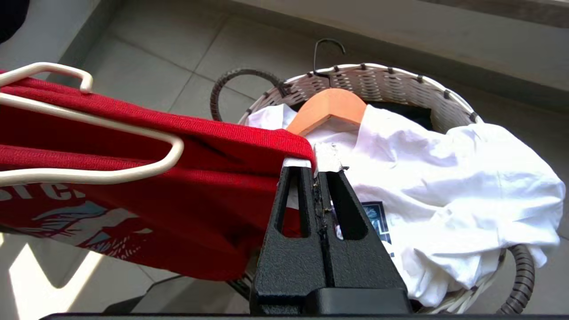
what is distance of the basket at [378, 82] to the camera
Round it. 41 cm
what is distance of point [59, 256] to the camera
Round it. 100 cm
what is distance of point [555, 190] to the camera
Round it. 27 cm
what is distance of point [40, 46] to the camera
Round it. 104 cm
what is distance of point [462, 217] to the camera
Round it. 29 cm
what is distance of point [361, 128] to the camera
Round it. 37 cm
